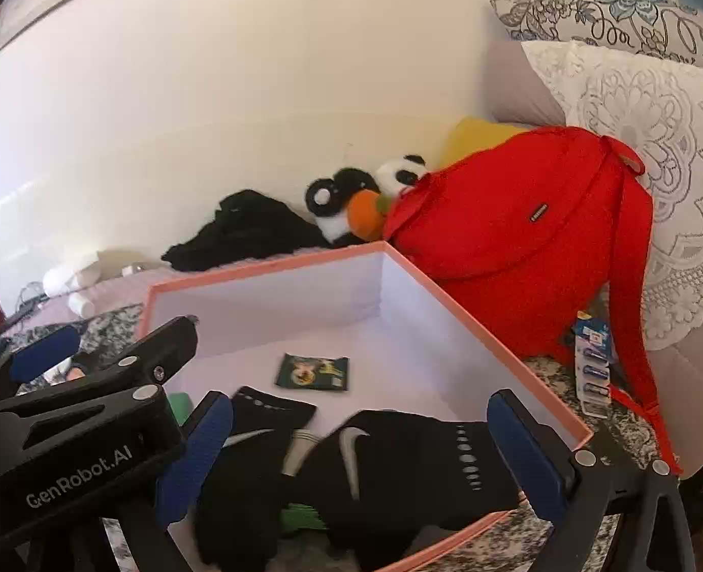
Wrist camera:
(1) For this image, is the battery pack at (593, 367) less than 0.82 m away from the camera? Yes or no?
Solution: Yes.
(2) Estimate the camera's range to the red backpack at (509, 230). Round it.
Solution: 0.41 m, roughly.
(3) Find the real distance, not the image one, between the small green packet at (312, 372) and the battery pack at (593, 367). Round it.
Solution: I get 0.42 m.
